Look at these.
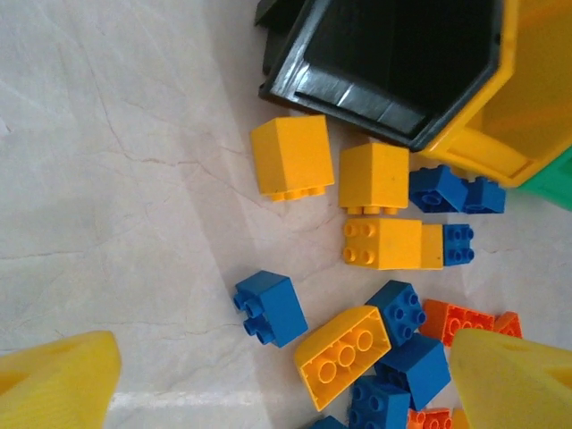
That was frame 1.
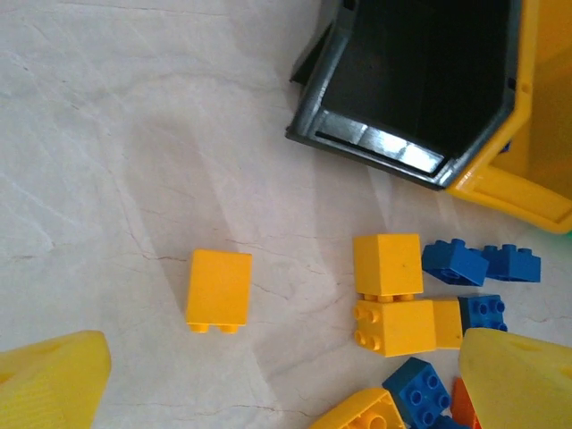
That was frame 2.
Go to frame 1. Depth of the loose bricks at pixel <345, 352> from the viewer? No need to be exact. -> 22 cm
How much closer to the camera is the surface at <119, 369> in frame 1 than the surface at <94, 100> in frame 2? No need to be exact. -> 11 cm
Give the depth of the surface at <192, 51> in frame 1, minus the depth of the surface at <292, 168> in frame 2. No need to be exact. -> -5 cm
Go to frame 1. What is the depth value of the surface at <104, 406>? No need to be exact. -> 9 cm
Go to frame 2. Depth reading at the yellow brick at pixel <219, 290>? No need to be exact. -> 18 cm
